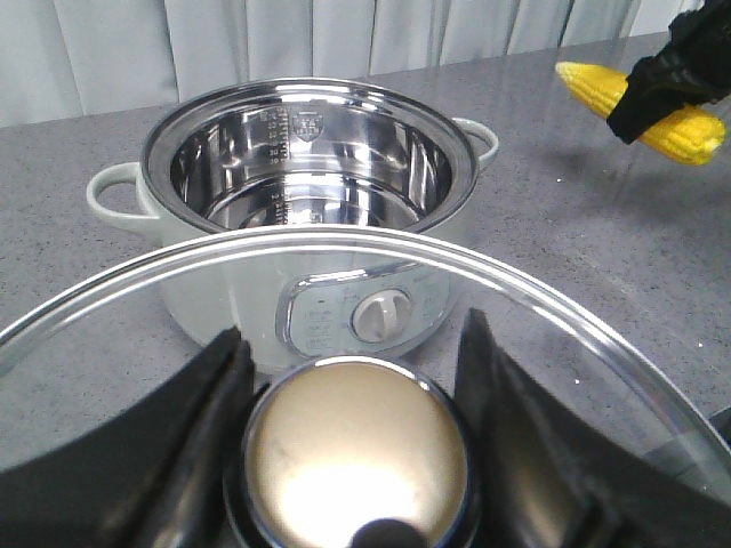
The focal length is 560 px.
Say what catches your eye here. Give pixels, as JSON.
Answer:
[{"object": "clear glass lid", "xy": [548, 309]}]

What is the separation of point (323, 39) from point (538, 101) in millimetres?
320

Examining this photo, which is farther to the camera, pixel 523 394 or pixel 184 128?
pixel 184 128

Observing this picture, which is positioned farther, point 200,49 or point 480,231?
point 200,49

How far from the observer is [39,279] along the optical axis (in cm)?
47.1

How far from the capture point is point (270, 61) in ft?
2.521

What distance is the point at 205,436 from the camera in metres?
0.087

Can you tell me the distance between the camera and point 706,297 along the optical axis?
0.502m

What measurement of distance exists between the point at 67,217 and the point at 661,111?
1.781 ft

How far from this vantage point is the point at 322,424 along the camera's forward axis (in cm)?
9.7

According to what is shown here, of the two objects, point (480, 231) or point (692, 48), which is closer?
point (692, 48)

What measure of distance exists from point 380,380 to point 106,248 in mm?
468

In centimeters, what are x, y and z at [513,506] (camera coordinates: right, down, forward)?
(2.2, 3.8, 8.4)

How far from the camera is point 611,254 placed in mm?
542

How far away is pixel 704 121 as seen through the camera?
47.0cm

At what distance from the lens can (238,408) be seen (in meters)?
0.102

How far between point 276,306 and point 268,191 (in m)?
0.190

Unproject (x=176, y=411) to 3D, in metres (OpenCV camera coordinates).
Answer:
(-0.028, 0.024, 0.083)
